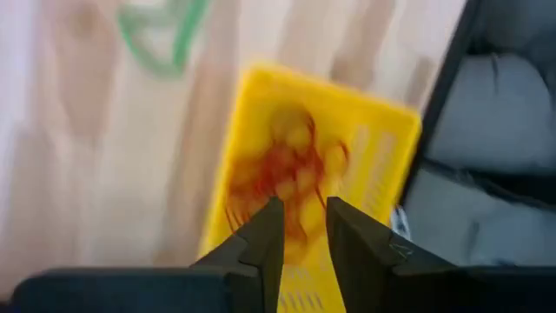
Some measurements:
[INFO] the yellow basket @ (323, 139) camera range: 21 cm
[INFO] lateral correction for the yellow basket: 2 cm right
